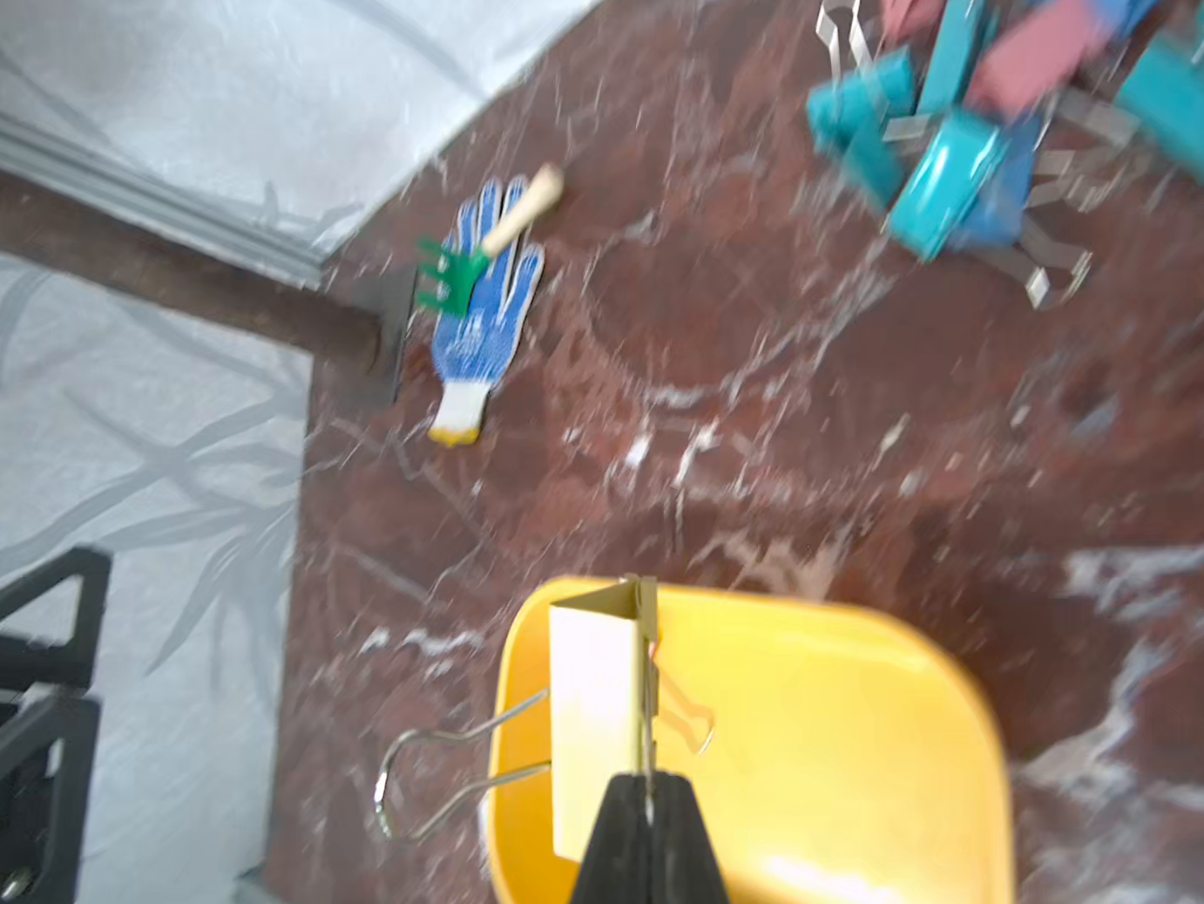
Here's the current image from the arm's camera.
Is the pink clip @ (1038, 53) too wide relative to a 0.015 m gripper opening?
A. No
B. Yes
Answer: B
State which way the pink clip @ (1038, 53) must move sideways for it to be horizontally centred in the photo.
A. right
B. left
Answer: B
Is a finger opening of 0.01 m wide enough for the teal clip @ (963, 159)?
A. Yes
B. No
Answer: B
Which lateral direction should the teal clip @ (963, 159) be displaced in so that it is horizontally centred in the frame, the camera remaining stationary?
A. left
B. right
Answer: A
